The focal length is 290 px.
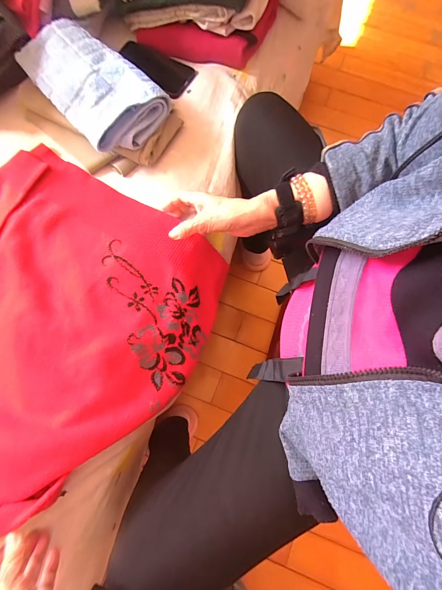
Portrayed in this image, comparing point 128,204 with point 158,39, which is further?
point 158,39

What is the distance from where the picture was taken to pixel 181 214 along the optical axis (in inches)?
19.05

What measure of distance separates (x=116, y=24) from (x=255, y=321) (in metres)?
0.733

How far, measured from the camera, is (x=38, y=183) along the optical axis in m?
0.477

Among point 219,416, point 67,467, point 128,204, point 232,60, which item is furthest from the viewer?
point 219,416

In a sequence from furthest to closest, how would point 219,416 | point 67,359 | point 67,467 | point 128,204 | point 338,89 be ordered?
point 338,89 > point 219,416 > point 128,204 > point 67,359 > point 67,467

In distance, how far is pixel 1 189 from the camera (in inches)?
18.67

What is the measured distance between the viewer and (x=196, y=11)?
1.662ft

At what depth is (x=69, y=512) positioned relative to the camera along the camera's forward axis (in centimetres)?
38.0

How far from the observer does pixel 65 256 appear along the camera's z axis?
445 mm

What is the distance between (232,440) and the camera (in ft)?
1.282

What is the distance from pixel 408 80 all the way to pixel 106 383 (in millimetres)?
1522

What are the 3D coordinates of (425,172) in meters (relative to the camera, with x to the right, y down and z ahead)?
(0.147, -0.088, 0.209)

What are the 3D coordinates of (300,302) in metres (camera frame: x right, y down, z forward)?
(0.109, 0.011, 0.398)

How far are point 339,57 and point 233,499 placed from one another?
1.403 meters

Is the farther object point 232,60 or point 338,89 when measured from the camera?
point 338,89

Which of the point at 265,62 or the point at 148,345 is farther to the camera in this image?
the point at 265,62

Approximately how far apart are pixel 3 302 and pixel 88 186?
0.743 feet

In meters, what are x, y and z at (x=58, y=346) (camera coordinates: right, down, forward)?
(-0.225, 0.071, 0.403)

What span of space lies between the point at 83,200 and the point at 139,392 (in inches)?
12.69

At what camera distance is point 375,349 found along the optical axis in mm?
213

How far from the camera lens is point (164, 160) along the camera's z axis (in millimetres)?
504

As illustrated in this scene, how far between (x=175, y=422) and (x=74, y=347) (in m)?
0.353
